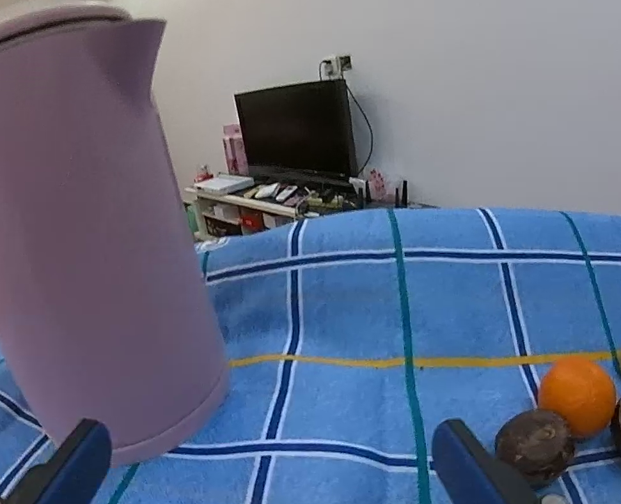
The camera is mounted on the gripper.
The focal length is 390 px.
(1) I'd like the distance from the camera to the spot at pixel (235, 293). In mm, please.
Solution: 296
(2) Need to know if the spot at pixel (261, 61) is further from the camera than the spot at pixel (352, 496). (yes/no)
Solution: Yes
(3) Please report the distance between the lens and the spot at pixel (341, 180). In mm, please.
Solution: 1702
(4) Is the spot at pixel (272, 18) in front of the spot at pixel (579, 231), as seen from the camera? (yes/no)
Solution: No
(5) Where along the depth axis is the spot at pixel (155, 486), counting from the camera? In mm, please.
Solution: 161
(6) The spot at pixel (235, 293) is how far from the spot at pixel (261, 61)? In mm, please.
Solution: 2074
